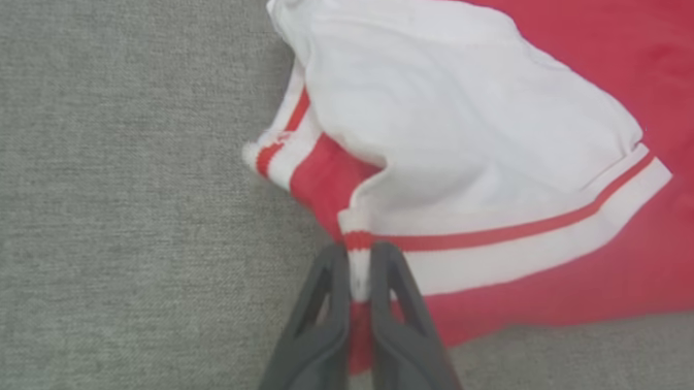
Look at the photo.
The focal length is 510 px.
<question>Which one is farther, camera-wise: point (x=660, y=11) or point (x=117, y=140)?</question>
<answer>Point (x=660, y=11)</answer>
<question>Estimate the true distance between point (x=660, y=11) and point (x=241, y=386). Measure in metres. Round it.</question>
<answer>About 0.28 m</answer>
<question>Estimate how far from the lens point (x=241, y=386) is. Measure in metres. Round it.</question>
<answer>About 0.15 m</answer>
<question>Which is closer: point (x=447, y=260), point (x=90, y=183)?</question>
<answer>Point (x=447, y=260)</answer>
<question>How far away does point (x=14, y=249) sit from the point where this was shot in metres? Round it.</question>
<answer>About 0.15 m</answer>
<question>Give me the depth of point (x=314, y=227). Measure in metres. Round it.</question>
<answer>About 0.17 m</answer>
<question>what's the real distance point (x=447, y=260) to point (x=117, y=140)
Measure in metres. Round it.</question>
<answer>About 0.12 m</answer>
